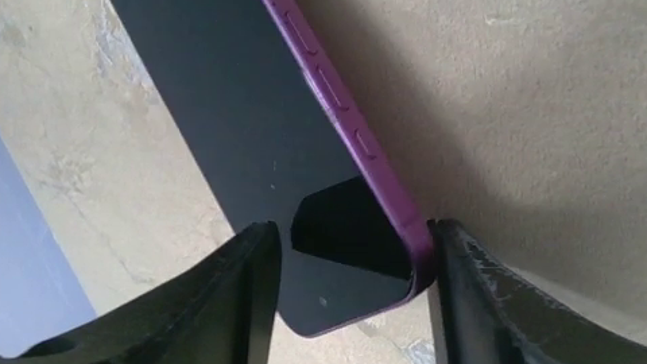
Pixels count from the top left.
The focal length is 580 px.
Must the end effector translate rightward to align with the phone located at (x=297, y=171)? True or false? False.
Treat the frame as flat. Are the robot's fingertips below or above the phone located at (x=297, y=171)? Below.
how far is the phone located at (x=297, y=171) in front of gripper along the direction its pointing Approx. 0.5 inches.
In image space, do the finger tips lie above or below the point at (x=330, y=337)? Above.
